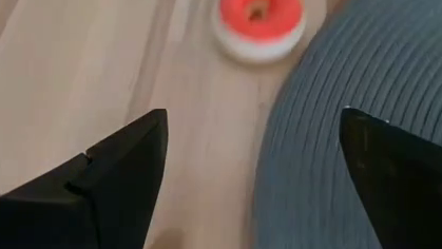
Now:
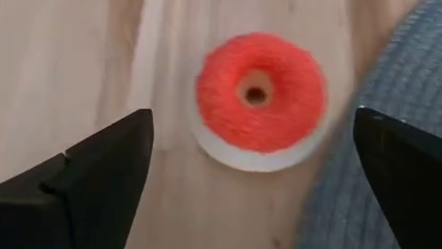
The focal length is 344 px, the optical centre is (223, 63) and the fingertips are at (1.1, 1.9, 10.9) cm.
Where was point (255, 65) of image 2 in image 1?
out of view
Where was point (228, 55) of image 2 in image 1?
out of view
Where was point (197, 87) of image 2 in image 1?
[220, 3]
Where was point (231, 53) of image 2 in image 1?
out of view
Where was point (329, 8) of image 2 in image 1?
out of view
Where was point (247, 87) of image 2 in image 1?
[252, 8]
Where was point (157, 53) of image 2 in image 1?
out of view
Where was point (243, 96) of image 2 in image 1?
[249, 13]
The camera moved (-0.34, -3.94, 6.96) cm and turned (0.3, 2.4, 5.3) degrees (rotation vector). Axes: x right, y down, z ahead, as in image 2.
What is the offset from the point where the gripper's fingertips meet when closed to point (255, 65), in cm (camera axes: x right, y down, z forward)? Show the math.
Match in image 1: out of view, so can't triangulate
Estimated depth ~ 11.9 cm
Right of the camera = (x - centre x) * depth / focal length = (255 - 223) * 11.9 / 344 = 1.1 cm
Down from the camera = (y - centre y) * depth / focal length = (65 - 63) * 11.9 / 344 = 0.1 cm
Offset = (right, down, depth) - fingertips = (1.1, 0.1, 11.9) - (1.1, 1.9, 10.9) = (0.0, -1.8, 1.0) cm
Between the fingers? no
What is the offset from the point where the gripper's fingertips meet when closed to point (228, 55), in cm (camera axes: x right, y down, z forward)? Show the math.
Match in image 1: out of view, so can't triangulate
Estimated depth ~ 11.8 cm
Right of the camera = (x - centre x) * depth / focal length = (228 - 223) * 11.8 / 344 = 0.2 cm
Down from the camera = (y - centre y) * depth / focal length = (55 - 63) * 11.8 / 344 = -0.3 cm
Offset = (right, down, depth) - fingertips = (0.2, -0.3, 11.8) - (1.1, 1.9, 10.9) = (-0.9, -2.2, 0.9) cm
Between the fingers? no
